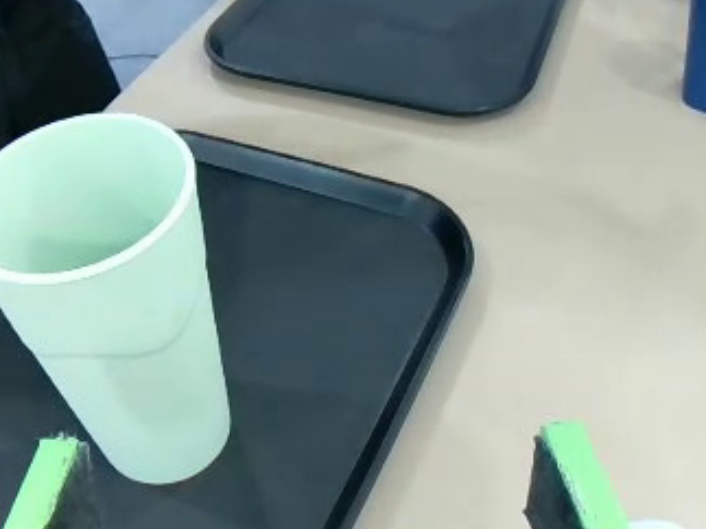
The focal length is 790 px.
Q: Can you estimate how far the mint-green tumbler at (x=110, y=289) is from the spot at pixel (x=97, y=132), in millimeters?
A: 76 mm
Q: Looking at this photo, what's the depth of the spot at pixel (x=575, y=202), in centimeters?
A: 48.7 cm
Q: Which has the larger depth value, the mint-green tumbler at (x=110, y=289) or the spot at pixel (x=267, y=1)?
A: the spot at pixel (x=267, y=1)
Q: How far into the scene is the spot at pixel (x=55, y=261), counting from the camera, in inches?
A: 12.0 in
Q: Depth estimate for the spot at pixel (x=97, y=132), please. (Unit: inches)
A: 11.4 in
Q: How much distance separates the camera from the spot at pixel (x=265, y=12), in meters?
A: 0.655 m
